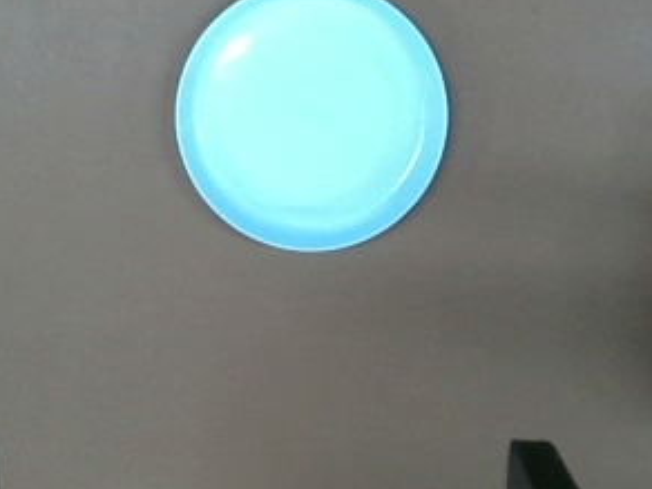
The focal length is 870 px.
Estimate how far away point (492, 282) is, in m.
0.622
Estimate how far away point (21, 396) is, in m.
0.629
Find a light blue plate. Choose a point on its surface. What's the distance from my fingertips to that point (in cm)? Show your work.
Where the fingertips would meet: at (252, 488), depth ≈ 16.4 cm
Light blue plate: at (311, 101), depth ≈ 60.4 cm
Ahead = object depth − fingertip depth = 60.4 − 16.4 = 44.0 cm
Right of the fingertips ≈ 1.4 cm
Down from the fingertips ≈ -10.4 cm
Total distance = √(ahead² + right² + down²) = √(44.0² + 1.4² + (-10.4)²) = 45.2 cm
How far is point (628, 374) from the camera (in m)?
0.628
